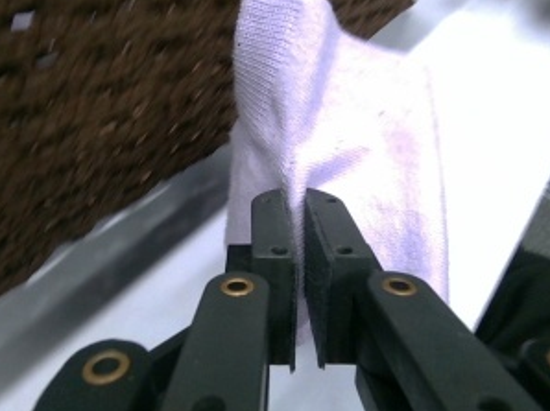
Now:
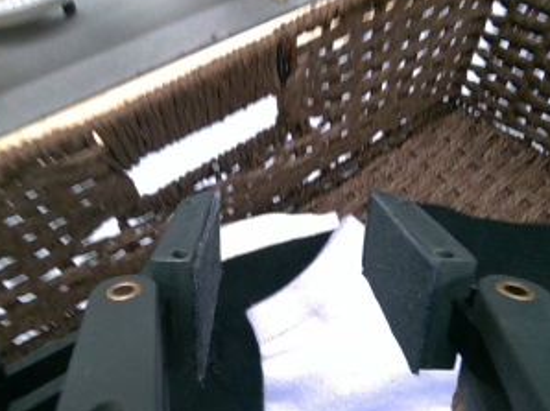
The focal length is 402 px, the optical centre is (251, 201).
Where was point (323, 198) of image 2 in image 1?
out of view
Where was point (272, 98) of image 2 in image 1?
out of view
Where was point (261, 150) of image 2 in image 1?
out of view
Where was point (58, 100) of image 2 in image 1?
out of view
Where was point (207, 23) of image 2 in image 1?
out of view
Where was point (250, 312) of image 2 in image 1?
out of view
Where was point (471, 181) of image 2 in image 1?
out of view
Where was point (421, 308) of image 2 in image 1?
on the gripper
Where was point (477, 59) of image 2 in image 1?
out of view
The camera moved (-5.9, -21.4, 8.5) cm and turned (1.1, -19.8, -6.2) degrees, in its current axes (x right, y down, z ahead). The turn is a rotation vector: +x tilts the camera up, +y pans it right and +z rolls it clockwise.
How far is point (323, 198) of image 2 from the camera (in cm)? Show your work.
Match in image 1: out of view, so can't triangulate
Depth ≈ 24.7 cm
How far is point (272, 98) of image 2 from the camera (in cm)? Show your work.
Match in image 1: out of view, so can't triangulate
Depth ≈ 18.9 cm
